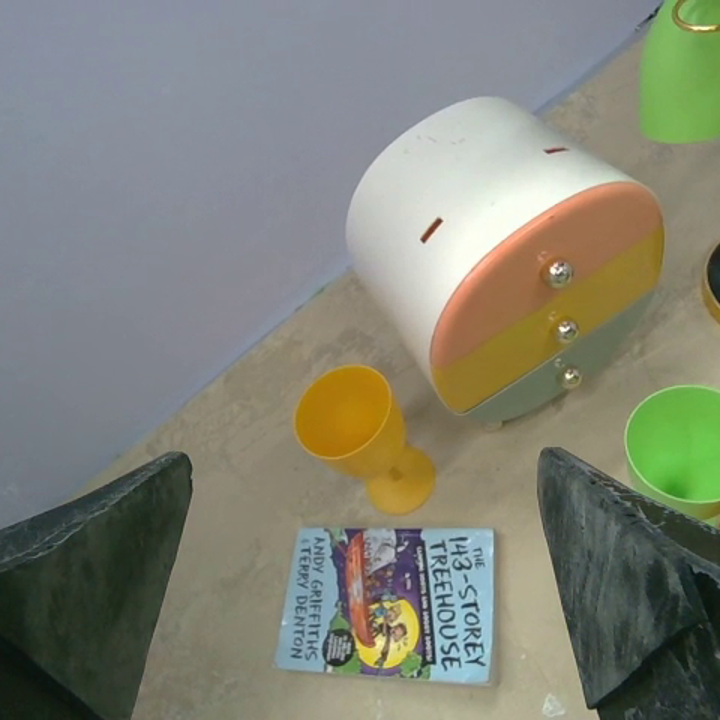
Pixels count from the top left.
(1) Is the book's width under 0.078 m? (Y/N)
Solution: N.
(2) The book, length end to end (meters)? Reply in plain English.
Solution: I'd say 0.196 m.
